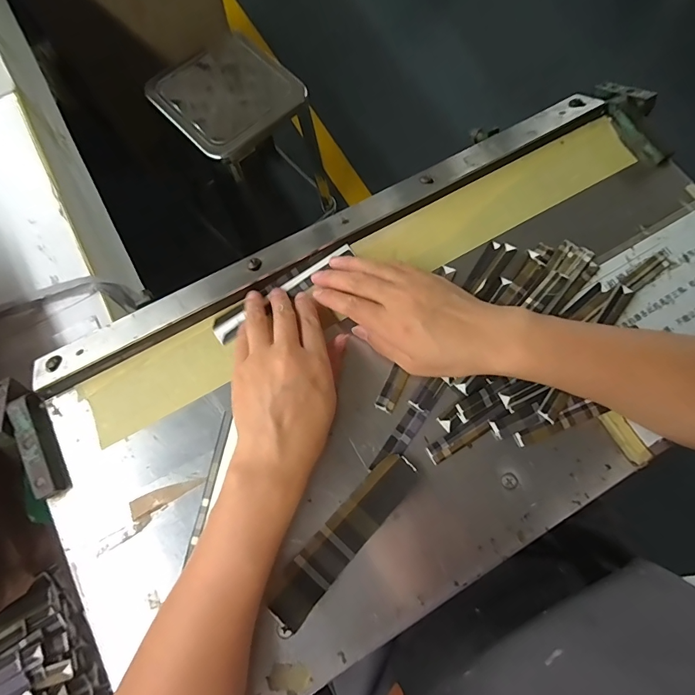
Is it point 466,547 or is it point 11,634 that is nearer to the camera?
point 466,547

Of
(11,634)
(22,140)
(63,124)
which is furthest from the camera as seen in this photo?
(63,124)

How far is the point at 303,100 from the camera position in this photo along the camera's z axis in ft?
2.939

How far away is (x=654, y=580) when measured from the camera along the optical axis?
9.96 inches

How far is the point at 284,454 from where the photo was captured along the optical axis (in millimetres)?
269

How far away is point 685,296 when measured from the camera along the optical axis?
36.0cm

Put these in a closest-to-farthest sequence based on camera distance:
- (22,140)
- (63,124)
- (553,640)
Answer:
(553,640)
(22,140)
(63,124)

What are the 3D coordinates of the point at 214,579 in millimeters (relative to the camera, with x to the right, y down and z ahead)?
(-81, 141, 245)

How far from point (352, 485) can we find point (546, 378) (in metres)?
0.168

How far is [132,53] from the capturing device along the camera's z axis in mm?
1111

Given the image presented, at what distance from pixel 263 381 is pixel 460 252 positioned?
0.739 ft

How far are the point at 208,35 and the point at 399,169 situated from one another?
736 millimetres

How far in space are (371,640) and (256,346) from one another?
0.742ft

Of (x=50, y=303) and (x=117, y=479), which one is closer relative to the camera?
(x=117, y=479)

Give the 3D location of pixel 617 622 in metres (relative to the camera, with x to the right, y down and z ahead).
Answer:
(0.162, 0.165, 0.243)

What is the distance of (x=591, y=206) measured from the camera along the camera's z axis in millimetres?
387

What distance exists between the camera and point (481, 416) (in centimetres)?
32.9

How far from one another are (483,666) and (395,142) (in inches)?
61.60

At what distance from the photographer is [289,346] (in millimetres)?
293

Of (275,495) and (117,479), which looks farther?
(117,479)

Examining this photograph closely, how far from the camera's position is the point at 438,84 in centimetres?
136.4

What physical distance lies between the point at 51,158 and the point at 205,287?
395 millimetres

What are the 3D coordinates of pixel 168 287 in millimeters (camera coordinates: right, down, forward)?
(-619, -208, 1400)
